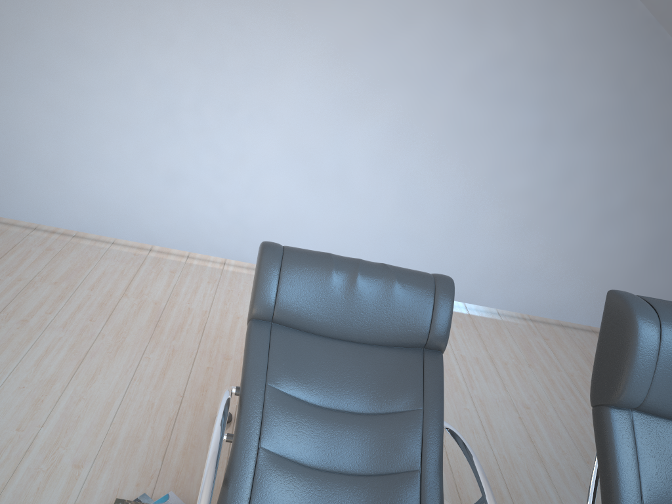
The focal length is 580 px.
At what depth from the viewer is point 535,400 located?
3312mm

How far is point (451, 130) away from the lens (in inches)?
144

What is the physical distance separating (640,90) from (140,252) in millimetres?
3350

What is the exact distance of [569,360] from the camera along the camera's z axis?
3.84 metres

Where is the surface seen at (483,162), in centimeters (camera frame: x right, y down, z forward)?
(96, -58, 376)

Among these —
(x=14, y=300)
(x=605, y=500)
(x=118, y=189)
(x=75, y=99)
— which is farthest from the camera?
(x=118, y=189)

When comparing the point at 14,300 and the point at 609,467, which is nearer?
the point at 609,467

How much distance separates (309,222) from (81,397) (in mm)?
1842

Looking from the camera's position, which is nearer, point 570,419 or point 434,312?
point 434,312

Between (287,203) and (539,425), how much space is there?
201 centimetres

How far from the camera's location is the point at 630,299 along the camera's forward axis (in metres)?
1.56

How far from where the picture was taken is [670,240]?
4047 millimetres

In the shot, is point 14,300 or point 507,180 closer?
point 14,300

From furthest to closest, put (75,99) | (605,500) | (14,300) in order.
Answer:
1. (75,99)
2. (14,300)
3. (605,500)

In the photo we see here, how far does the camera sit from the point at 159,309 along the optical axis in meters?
3.29

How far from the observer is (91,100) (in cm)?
350

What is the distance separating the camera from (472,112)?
3.63 metres

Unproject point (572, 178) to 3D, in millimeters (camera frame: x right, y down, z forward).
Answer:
(1558, -482, 3832)

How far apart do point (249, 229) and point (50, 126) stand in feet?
4.45

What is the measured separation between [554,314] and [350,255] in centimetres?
158

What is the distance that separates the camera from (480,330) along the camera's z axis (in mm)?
3941

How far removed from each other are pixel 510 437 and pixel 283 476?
1608 millimetres

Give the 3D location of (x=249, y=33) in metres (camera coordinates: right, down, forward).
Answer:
(-0.51, -1.27, 3.39)
